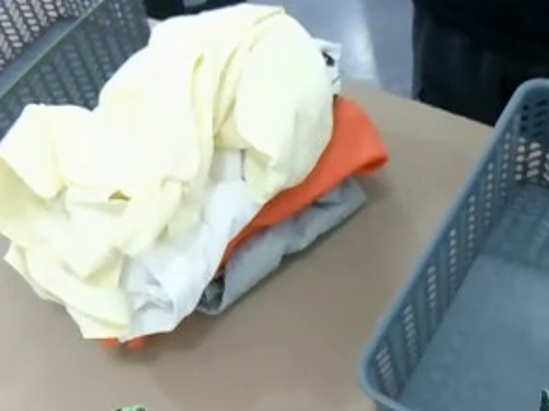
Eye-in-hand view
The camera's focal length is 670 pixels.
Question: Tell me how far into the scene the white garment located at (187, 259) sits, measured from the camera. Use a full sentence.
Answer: In camera coordinates, the white garment located at (187, 259) has a depth of 521 millimeters.

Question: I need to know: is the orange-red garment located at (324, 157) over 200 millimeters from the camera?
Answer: Yes

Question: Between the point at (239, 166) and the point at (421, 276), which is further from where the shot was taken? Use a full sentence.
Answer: Comparing the point at (421, 276) with the point at (239, 166), the object at greater depth is the point at (239, 166).

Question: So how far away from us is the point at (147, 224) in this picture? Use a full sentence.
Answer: Measured from the camera, the point at (147, 224) is 488 millimeters away.

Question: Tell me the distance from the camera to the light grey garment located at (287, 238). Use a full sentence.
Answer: The camera is separated from the light grey garment located at (287, 238) by 584 millimeters.

